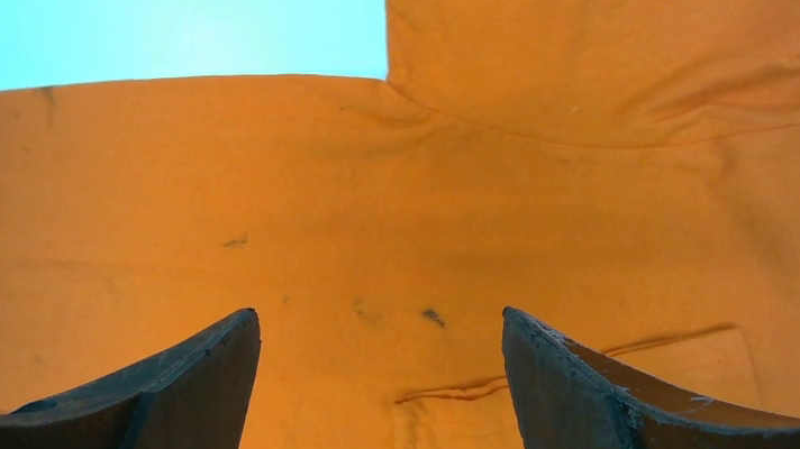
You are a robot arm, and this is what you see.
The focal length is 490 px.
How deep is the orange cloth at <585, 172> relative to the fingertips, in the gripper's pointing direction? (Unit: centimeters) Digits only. 8.3
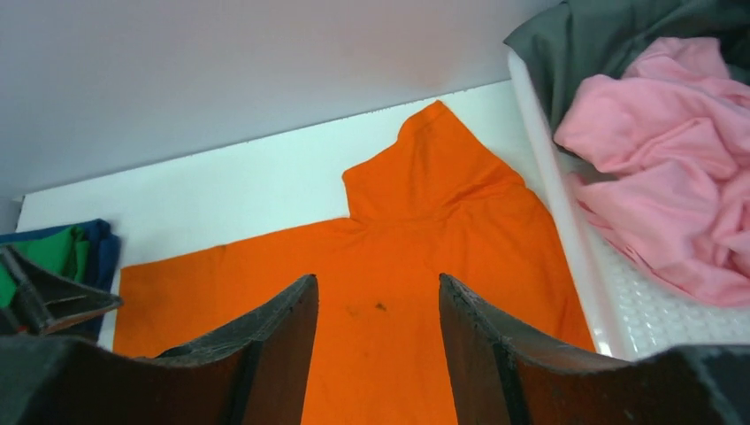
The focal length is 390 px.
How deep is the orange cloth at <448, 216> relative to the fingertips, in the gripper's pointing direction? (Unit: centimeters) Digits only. 21.3
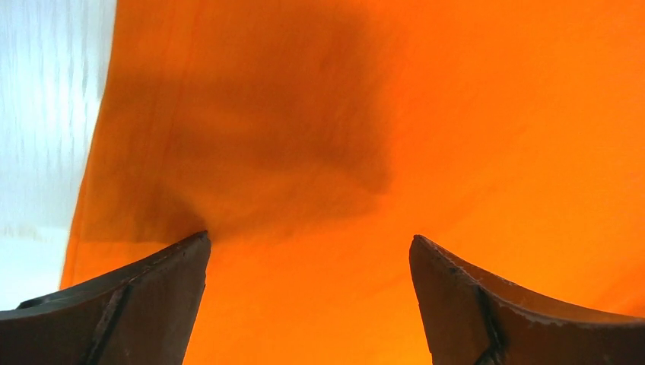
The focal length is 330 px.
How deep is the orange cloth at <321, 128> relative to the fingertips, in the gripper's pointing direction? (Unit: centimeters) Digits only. 2.5
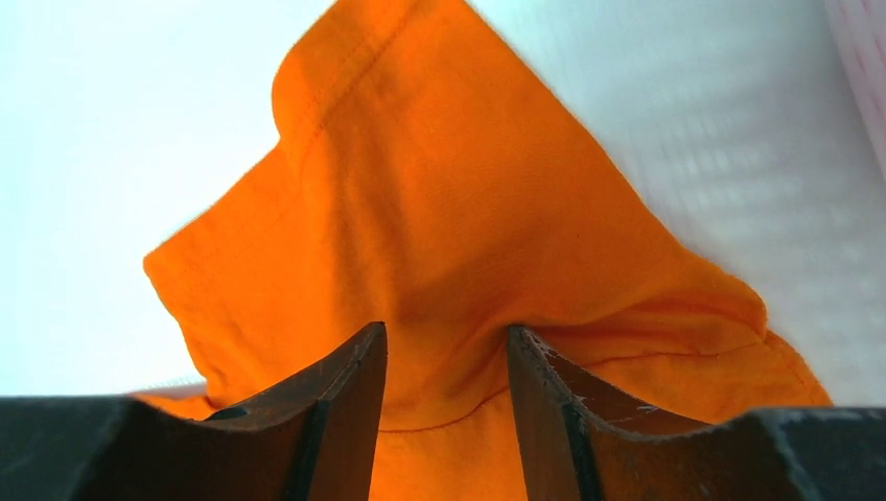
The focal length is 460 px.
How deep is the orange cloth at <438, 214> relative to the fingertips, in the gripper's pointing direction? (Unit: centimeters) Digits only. 2.9
